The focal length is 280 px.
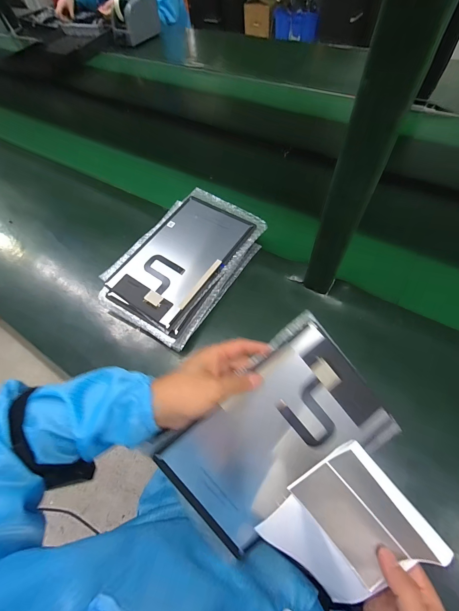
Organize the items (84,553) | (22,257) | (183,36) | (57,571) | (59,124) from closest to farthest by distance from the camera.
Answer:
1. (57,571)
2. (84,553)
3. (22,257)
4. (59,124)
5. (183,36)

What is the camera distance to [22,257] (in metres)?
0.620

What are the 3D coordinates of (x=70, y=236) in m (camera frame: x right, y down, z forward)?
(-0.379, -0.165, 0.659)

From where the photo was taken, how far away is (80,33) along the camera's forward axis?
4.013ft

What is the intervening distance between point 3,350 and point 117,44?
1.492 m

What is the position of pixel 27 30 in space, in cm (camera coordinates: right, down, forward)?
(-96.4, -131.0, 130.2)

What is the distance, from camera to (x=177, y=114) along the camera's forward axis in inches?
60.34

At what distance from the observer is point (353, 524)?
0.925 feet

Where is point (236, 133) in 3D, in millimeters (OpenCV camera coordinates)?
(39, -993, 1594)

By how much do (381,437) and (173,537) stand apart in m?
0.274

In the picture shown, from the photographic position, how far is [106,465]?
1024 mm

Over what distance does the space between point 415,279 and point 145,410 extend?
1.773 feet

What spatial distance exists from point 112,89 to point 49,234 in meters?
1.171

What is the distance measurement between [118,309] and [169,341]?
12.1 cm

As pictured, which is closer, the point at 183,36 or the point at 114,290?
the point at 114,290

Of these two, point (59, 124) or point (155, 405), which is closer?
point (155, 405)

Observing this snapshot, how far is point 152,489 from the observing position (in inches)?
21.03

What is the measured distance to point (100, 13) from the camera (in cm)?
124.5

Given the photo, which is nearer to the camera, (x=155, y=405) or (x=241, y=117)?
(x=155, y=405)

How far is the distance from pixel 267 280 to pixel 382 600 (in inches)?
17.09

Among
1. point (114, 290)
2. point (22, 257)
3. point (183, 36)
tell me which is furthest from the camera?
point (183, 36)

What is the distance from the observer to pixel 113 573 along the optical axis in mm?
238

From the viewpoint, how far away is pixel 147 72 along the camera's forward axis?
1.180m
